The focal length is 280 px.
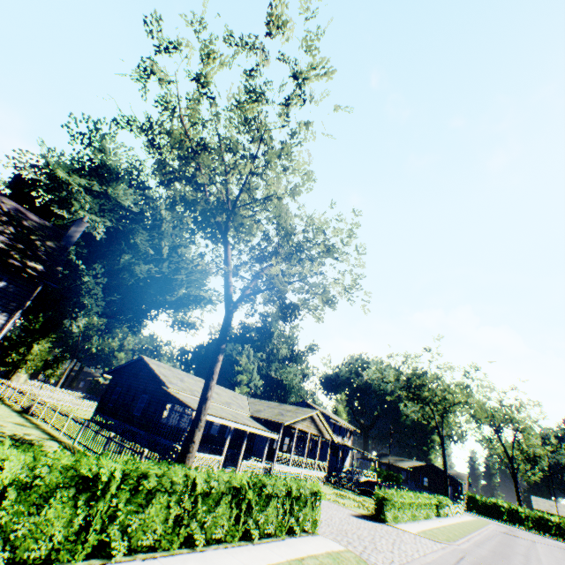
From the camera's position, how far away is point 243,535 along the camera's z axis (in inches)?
362

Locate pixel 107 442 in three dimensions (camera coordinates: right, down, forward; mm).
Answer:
(-9111, 8331, 14688)

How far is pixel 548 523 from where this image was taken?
153ft

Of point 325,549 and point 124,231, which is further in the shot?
point 124,231

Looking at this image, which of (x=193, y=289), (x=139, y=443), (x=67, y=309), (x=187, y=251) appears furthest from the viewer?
(x=193, y=289)

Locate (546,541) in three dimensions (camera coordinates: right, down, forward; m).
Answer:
(34.83, 34.14, 37.22)

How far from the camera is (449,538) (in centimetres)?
1933

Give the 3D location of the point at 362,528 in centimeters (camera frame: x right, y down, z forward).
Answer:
(446, 1373, 1577)

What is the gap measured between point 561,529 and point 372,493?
41.5 meters

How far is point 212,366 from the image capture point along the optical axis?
543 inches

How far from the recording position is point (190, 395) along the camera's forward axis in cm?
2345

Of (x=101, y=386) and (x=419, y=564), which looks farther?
(x=101, y=386)

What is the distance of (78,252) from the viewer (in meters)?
37.0

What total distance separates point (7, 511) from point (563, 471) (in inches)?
4725

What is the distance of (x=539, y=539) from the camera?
3703 centimetres

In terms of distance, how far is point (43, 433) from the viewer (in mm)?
17266

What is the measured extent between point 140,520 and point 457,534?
27.1 meters

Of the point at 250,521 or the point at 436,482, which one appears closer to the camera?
the point at 250,521

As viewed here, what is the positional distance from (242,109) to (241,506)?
16.2 metres

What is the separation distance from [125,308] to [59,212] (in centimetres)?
1969

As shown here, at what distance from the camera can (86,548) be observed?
6230 mm

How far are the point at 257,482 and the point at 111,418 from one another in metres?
21.9

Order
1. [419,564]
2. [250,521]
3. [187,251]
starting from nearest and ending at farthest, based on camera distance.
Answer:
1. [250,521]
2. [419,564]
3. [187,251]
